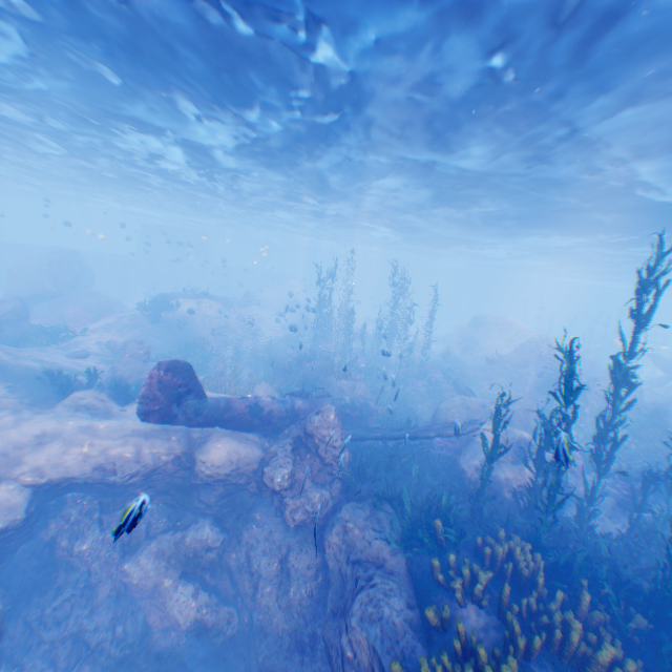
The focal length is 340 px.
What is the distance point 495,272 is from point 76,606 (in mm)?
72201

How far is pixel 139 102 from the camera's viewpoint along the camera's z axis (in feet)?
46.7

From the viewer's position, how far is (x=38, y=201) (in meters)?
55.5

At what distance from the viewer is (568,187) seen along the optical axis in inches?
666

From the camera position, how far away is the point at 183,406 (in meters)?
10.0

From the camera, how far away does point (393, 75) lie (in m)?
10.0

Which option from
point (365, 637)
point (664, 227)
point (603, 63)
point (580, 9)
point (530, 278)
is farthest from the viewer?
point (530, 278)

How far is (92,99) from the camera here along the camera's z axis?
14.6 metres

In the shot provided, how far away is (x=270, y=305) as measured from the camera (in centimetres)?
4600

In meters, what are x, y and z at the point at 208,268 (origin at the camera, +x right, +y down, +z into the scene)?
(-19.04, -10.11, 50.16)

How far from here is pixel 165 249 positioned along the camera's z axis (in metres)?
49.0

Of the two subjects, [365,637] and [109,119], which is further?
[109,119]

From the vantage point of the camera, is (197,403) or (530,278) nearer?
(197,403)

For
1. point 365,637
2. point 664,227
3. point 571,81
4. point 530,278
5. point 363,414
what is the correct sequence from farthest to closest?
point 530,278 → point 664,227 → point 363,414 → point 571,81 → point 365,637

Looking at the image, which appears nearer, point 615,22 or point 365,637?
point 365,637

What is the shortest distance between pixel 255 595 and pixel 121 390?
33.0 ft

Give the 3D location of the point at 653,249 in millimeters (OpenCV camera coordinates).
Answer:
(26218, -7150, 27734)

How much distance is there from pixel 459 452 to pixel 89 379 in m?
15.4

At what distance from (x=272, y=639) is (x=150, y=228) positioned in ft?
173

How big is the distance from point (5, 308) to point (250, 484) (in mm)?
19975

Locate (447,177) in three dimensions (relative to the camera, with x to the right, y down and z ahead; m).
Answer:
(5.99, -8.47, 18.00)

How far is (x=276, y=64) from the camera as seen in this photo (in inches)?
407

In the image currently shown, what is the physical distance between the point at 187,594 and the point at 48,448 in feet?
19.6
